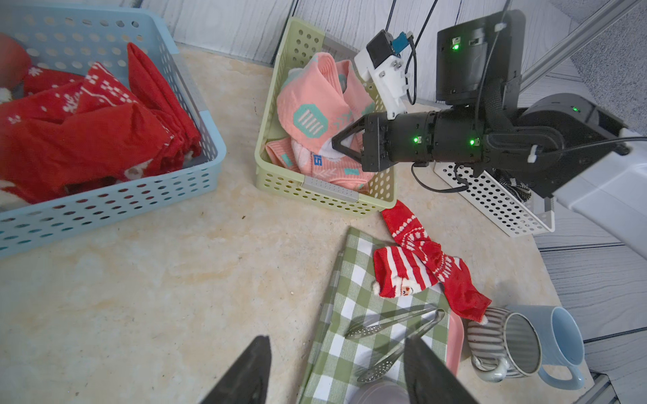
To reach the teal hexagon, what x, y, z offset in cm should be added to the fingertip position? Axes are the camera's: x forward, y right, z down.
(22.1, -2.9, -17.2)
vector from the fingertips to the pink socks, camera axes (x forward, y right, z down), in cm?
(20.2, -2.1, -20.5)
